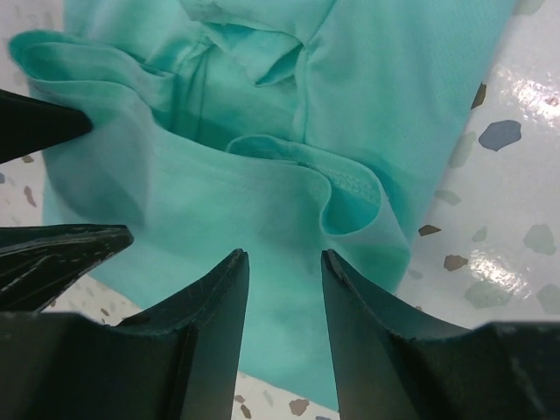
Prompt: Is the camera closer to the spot at pixel (217, 376) than to the spot at pixel (316, 132)? Return a boolean.
Response: true

Prompt: Depth to the spot at pixel (426, 66), please.
Response: about 14 centimetres

Prompt: Tell me how far into the scene the spot at pixel (455, 150) sits, measured from the camera.
Response: about 15 centimetres

Prompt: Estimate depth: the spot at pixel (234, 106).
Response: about 19 centimetres

Prompt: What depth would a depth sensor at the camera report for the spot at pixel (92, 115)?
Response: about 21 centimetres

